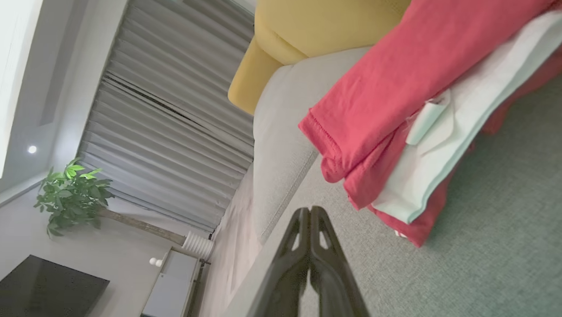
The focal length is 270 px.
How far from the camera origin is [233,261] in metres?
2.24

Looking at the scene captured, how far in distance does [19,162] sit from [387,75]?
14.057ft

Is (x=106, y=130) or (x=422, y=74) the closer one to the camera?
(x=422, y=74)

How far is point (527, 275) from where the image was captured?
0.10m

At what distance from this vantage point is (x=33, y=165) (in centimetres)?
347.1

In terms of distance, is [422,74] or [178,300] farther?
[178,300]

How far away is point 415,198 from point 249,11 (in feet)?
12.24

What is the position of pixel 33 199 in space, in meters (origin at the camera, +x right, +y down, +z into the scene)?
(-2.830, 0.475, 3.188)

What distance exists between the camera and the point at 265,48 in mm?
2415

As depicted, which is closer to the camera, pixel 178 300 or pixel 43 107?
pixel 178 300

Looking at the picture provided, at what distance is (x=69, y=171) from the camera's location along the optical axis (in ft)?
10.50

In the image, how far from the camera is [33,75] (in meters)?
2.92

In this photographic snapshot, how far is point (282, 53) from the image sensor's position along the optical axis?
6.176 feet

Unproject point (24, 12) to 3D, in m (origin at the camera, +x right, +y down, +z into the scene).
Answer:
(-2.245, -1.269, 2.583)

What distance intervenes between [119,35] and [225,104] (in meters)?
1.39

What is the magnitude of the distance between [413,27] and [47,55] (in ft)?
12.58

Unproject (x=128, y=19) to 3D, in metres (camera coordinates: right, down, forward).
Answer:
(-1.731, -1.569, 3.396)

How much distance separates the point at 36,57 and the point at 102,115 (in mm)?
944

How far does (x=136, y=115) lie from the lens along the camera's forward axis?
3.69m

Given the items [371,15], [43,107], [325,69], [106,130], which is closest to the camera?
[371,15]

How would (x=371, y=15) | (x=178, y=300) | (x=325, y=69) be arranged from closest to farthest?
(x=371, y=15) → (x=325, y=69) → (x=178, y=300)

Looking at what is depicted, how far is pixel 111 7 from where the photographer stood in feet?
10.82

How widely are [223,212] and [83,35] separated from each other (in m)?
2.70
